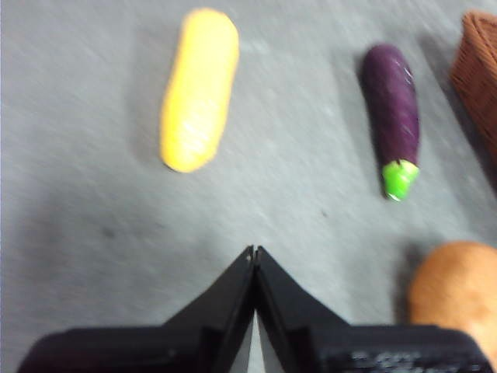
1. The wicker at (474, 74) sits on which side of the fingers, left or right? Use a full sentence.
From the hand's current position, the wicker at (474, 74) is to the right.
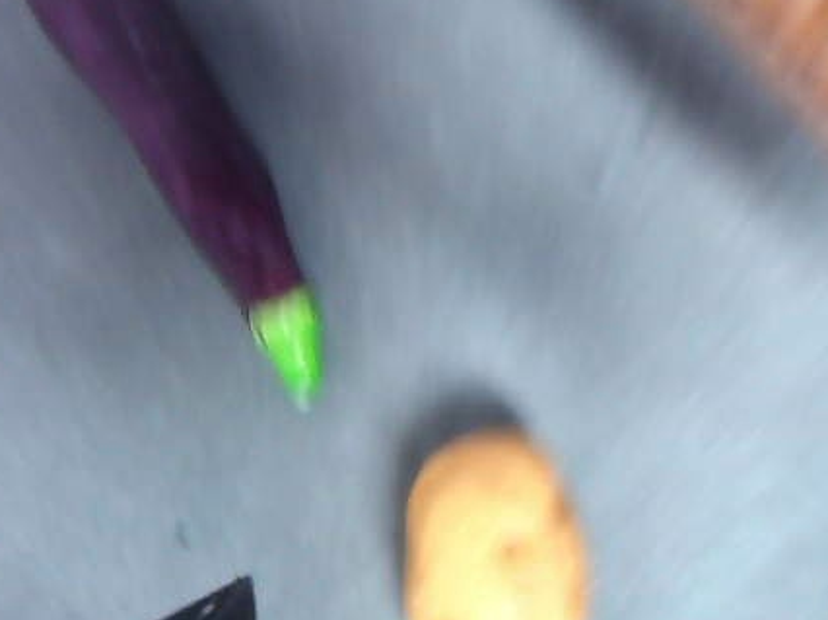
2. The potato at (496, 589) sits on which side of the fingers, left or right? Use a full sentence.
From the hand's current position, the potato at (496, 589) is to the left.
